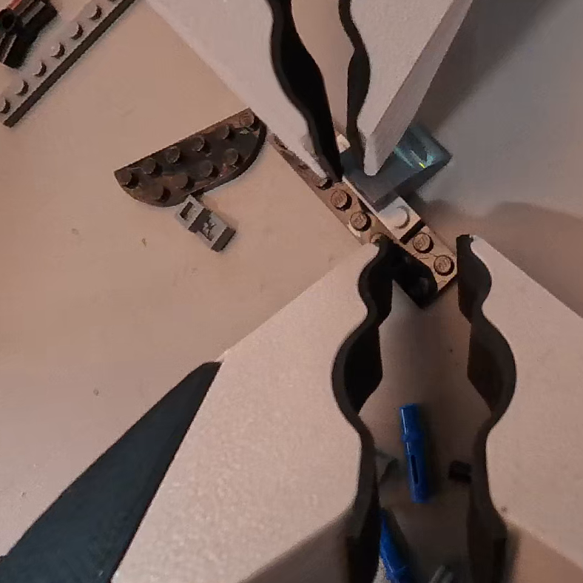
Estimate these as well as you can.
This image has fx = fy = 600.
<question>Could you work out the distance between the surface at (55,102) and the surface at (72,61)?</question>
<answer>0.5 inches.</answer>
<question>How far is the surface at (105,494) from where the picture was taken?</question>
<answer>3.1 inches.</answer>
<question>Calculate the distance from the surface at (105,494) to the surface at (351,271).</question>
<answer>2.3 inches.</answer>
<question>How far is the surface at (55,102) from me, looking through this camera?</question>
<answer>8.1 inches.</answer>
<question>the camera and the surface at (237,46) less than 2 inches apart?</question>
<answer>No.</answer>
